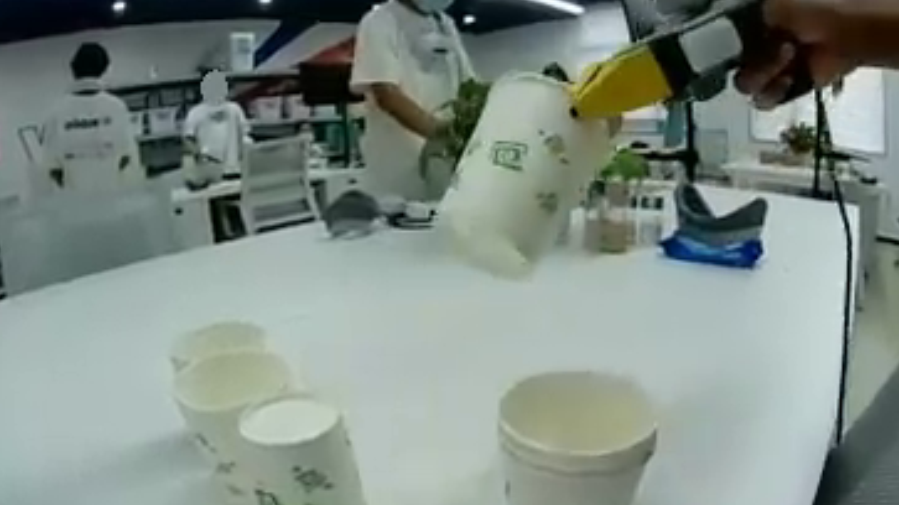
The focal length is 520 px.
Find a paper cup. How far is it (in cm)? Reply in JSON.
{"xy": [528, 162], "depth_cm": 22.5}
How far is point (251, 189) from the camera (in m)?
3.03
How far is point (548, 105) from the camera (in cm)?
22.7
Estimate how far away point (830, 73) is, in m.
0.23
